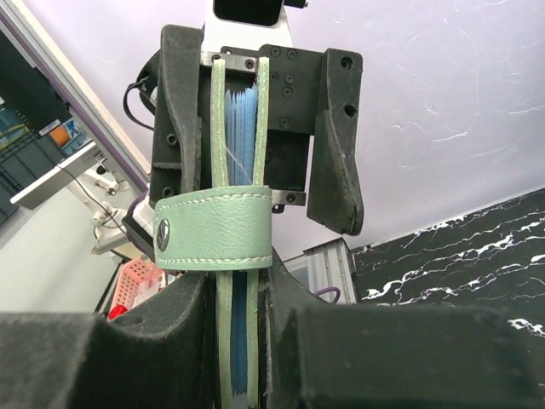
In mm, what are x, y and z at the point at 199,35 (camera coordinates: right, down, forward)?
(-40, -92, 200)

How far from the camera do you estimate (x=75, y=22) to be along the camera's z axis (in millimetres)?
606

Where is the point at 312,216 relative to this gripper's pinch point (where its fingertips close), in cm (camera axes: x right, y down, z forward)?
(3.6, -1.3, 6.2)

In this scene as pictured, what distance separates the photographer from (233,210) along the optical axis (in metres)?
0.10

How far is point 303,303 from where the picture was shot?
0.268 ft

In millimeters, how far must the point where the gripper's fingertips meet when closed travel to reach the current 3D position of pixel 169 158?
85

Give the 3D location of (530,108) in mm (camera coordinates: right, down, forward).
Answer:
(448, -167, 655)

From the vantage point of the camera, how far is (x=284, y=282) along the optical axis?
99 mm

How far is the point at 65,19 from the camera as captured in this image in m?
0.60

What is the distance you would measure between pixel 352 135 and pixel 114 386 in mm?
174

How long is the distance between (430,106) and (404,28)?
144 mm

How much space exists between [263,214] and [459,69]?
64.4 cm

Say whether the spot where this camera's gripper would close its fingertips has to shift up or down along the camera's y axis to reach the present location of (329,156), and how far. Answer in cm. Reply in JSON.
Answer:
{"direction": "up", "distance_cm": 4.3}

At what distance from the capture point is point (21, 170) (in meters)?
2.70

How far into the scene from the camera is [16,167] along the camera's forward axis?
2.67 m

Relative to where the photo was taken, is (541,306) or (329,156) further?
(541,306)

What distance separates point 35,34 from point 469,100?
745mm

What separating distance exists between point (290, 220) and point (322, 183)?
0.63m

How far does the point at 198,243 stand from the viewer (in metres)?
0.10

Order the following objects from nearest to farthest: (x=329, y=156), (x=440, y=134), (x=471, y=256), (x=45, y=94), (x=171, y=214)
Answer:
(x=171, y=214)
(x=329, y=156)
(x=471, y=256)
(x=440, y=134)
(x=45, y=94)

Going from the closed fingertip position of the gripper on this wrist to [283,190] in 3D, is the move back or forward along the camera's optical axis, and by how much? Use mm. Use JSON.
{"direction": "forward", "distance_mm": 88}

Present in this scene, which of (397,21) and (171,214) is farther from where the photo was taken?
(397,21)

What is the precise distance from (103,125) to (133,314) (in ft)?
2.31

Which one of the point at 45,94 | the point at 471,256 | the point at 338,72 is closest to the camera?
the point at 338,72

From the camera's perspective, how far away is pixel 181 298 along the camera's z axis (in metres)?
0.09

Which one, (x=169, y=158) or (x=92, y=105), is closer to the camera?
(x=169, y=158)

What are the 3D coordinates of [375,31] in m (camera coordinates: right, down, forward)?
(0.163, -0.275, 0.594)
